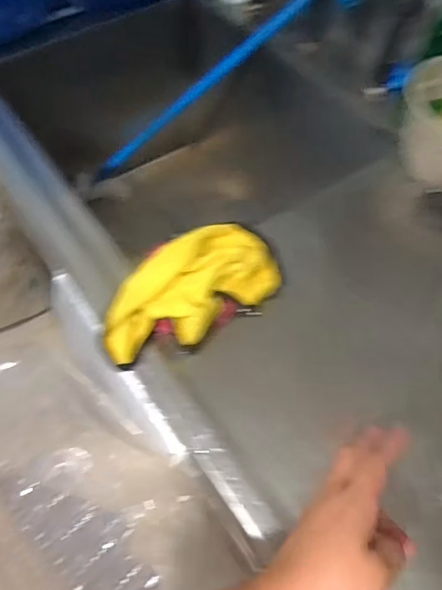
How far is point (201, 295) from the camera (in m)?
0.51
